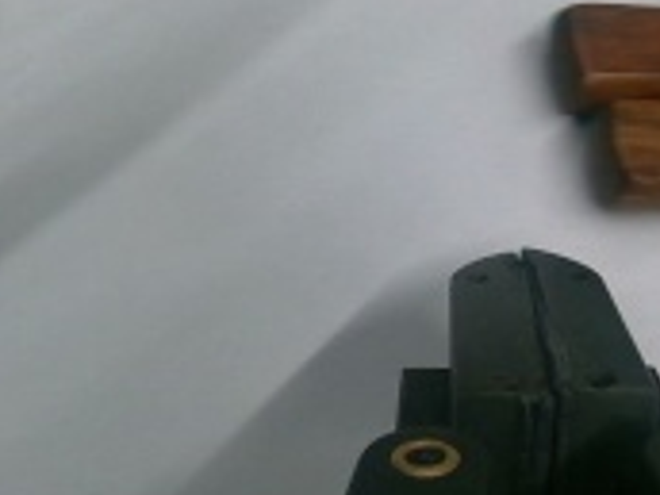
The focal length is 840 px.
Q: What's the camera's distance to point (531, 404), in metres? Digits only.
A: 0.073
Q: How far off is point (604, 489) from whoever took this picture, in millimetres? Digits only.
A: 72
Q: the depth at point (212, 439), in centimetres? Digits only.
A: 10.7
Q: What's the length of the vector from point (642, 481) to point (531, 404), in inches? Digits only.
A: 0.5
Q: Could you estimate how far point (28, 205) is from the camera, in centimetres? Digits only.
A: 11.8
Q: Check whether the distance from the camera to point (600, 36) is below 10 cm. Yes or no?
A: No
